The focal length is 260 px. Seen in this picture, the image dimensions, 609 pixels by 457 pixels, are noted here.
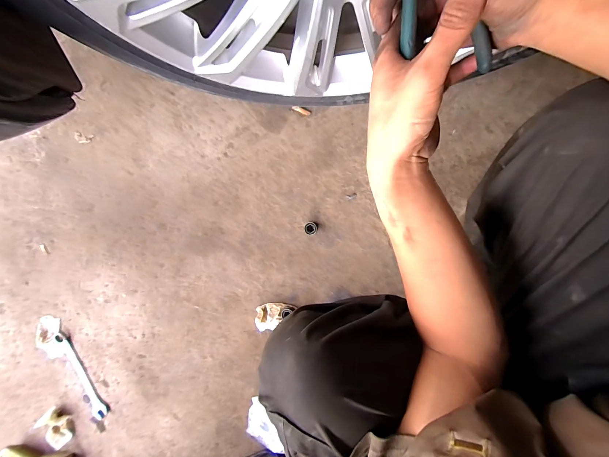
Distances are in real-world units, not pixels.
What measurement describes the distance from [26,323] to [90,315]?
233mm

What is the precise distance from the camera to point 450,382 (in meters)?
0.243

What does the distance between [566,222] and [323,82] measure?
354 millimetres

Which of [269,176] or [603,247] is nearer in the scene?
[603,247]

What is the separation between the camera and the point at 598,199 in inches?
8.24

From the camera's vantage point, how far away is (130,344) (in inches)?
28.61

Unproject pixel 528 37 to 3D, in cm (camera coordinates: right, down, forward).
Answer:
(17.0, -14.5, 19.8)

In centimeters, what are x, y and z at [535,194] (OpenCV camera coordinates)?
(21.7, -3.2, 24.5)

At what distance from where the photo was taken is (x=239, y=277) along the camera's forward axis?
0.662m

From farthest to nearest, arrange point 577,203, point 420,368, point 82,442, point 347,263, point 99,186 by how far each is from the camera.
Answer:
point 82,442 → point 99,186 → point 347,263 → point 420,368 → point 577,203

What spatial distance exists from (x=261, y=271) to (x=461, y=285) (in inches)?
19.02

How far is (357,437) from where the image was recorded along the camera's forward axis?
0.752 ft

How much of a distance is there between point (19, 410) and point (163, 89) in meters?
1.126

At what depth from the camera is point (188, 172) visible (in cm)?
64.8

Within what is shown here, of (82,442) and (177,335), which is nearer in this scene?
(177,335)

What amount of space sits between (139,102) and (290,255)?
532 mm

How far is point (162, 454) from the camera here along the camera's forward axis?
75.9cm

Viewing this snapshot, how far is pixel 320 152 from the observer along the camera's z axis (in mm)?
604

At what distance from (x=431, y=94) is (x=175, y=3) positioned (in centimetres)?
28.0

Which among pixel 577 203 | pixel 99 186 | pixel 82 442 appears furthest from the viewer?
pixel 82 442

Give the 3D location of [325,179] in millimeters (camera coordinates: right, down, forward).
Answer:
(49, -115, 614)

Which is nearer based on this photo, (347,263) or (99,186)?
(347,263)

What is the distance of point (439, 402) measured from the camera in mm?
236
